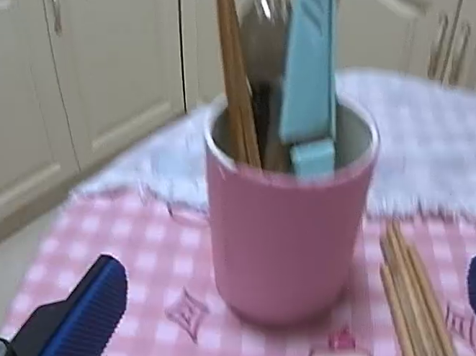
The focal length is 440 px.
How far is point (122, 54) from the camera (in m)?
1.172
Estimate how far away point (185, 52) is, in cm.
135.6
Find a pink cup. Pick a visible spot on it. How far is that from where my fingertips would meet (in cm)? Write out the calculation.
Where the fingertips would meet: pixel (295, 250), depth ≈ 13.1 cm
Pink cup: pixel (285, 233), depth ≈ 18.6 cm
Forward = object depth - fingertip depth = 18.6 - 13.1 = 5.5 cm
Right of the fingertips ≈ -0.4 cm
Down from the fingertips ≈ 0.7 cm
Straight-line distance = √(forward² + right² + down²) = √(5.5² + (-0.4)² + 0.7²) = 5.6 cm
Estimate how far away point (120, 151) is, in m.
1.319
